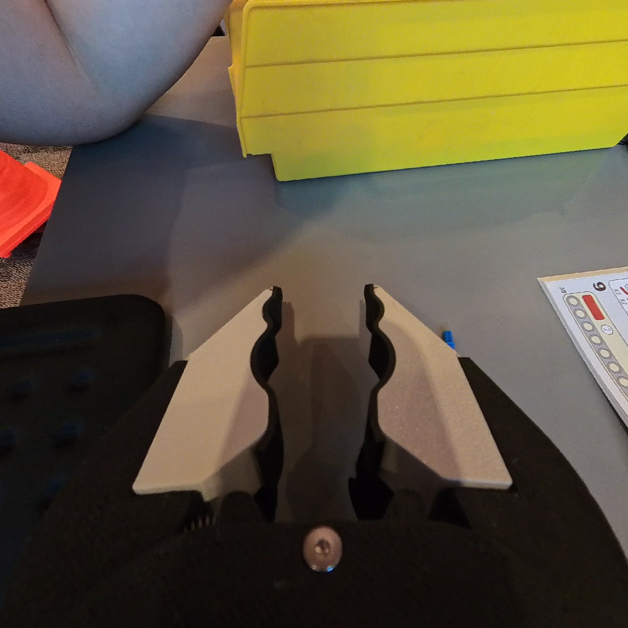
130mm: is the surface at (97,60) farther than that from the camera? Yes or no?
yes

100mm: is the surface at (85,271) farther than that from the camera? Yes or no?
yes

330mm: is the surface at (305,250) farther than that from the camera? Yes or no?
no

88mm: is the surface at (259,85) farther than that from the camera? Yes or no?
yes

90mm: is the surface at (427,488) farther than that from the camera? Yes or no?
no

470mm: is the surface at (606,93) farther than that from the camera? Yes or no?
no

